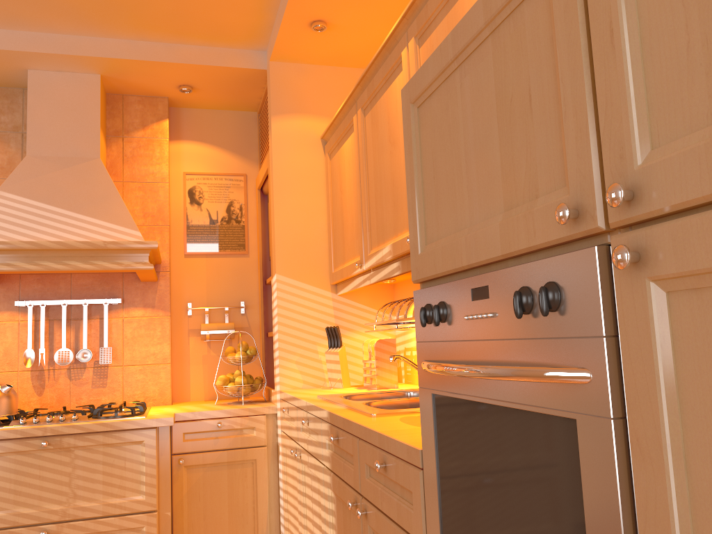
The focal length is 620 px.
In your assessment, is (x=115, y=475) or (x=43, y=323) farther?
(x=43, y=323)

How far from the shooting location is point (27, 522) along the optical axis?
8.31 feet

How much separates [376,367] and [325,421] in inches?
27.5

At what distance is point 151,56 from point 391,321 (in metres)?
1.87

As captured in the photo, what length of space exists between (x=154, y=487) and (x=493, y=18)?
8.07ft

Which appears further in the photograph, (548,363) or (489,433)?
(489,433)

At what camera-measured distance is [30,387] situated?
314 cm

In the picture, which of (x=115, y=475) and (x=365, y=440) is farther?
(x=115, y=475)

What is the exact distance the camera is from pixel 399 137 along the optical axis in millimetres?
2107

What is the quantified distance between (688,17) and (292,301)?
2.53 m

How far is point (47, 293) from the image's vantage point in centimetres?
321

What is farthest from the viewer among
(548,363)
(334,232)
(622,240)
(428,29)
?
(334,232)

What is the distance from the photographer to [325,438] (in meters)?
2.01

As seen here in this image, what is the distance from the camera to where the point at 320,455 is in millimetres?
2089

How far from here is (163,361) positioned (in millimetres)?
3325

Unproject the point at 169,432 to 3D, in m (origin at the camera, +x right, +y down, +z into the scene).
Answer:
(-0.83, 0.74, 2.75)

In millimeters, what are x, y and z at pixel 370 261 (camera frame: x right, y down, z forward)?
(56, -20, 2413)

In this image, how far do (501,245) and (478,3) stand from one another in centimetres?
38

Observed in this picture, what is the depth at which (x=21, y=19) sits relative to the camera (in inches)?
111

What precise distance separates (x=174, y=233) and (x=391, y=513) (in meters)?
2.57

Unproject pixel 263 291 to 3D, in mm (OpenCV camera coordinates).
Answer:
(-543, 144, 3605)

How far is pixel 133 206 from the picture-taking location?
11.1 ft

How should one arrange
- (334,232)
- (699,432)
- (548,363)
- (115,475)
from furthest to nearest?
(334,232) → (115,475) → (548,363) → (699,432)
